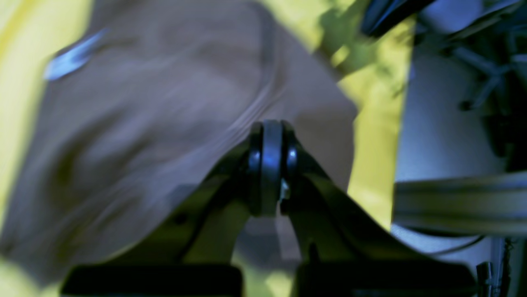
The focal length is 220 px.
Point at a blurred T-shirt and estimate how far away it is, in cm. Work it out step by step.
Location: (156, 124)
Edges: (26, 156), (320, 64)
Size in the image = sqrt((320 - 26)^2 + (156 - 64)^2) = 308 px
Physical size ≈ 26.8 cm
Depth = focal length * physical size / size in the image = 220 * 26.8 / 308 = 19.1 cm
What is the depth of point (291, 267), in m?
0.192
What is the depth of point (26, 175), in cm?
15.1
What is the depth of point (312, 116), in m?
0.233
